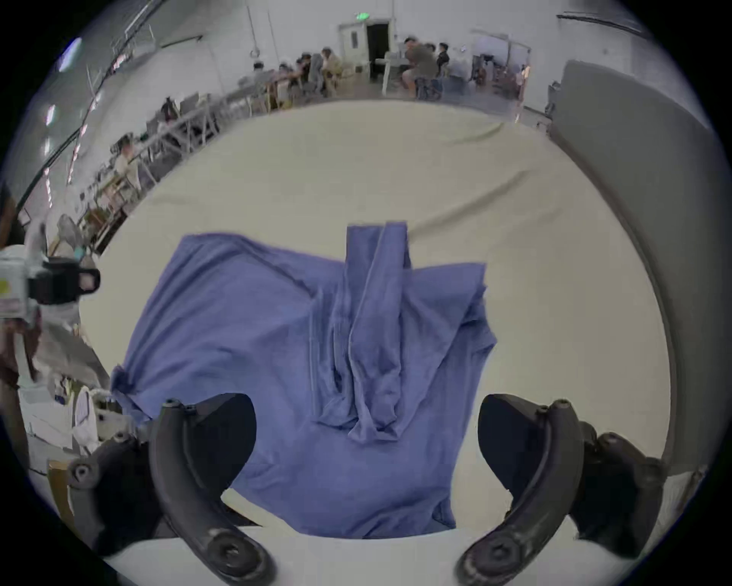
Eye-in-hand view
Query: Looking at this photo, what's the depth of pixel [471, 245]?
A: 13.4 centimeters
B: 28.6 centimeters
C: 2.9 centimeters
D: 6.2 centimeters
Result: B
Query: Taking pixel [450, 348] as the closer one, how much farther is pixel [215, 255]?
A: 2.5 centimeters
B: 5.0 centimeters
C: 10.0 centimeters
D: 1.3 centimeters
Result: C
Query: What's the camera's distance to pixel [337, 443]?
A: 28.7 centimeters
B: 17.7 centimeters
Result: B
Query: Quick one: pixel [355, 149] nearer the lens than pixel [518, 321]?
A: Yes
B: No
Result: B
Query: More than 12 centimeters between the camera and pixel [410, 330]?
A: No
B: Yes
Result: B
